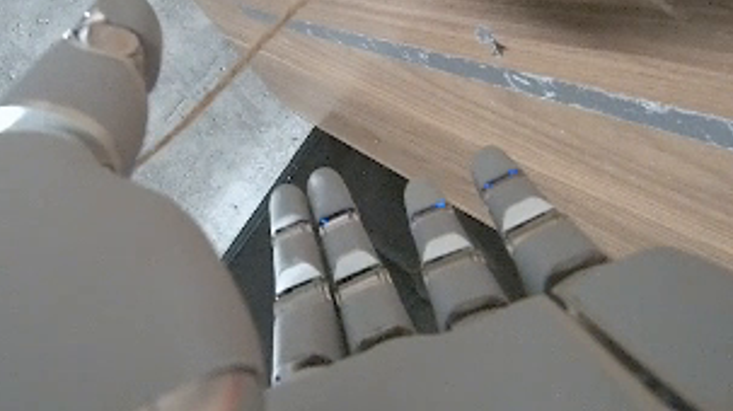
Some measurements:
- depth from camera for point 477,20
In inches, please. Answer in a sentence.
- Point 477,20 is at a depth of 11.8 in.
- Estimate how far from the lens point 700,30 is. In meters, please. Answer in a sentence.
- In camera coordinates, point 700,30 has a depth of 0.204 m.
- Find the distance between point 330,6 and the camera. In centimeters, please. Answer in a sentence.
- Point 330,6 has a depth from the camera of 43.8 cm.
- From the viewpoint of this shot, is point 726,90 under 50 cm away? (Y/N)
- Y
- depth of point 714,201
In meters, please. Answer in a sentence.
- Point 714,201 sits 0.280 m from the camera.
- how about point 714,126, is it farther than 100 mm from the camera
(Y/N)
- Y
